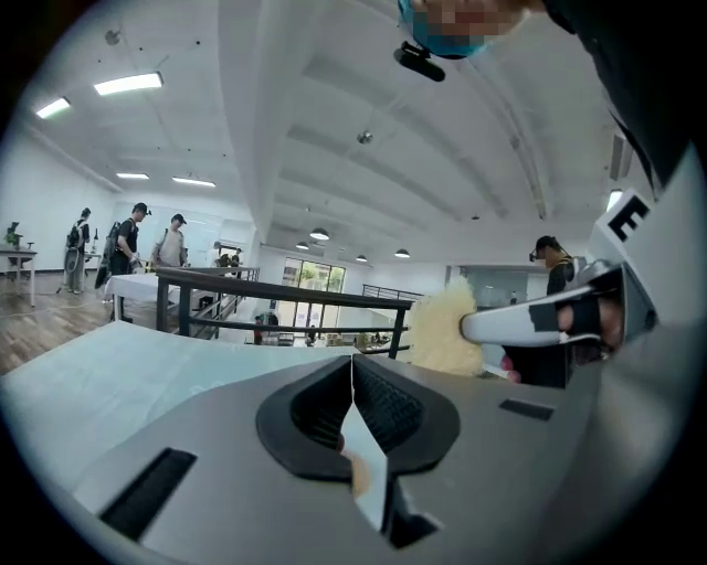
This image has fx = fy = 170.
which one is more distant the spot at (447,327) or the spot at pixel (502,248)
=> spot at pixel (502,248)
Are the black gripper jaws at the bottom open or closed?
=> The jaws are closed, with their tips meeting.
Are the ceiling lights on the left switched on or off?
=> They are switched on and glowing white.
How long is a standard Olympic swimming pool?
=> An Olympic swimming pool is 50 metres long.
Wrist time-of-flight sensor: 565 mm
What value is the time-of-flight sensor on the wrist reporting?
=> 565 mm
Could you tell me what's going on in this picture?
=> A fisheye view from a gripper shows a pale table and a fluffy yellowish object in a bright white hall, with a dark railing and several people wearing caps in the background.
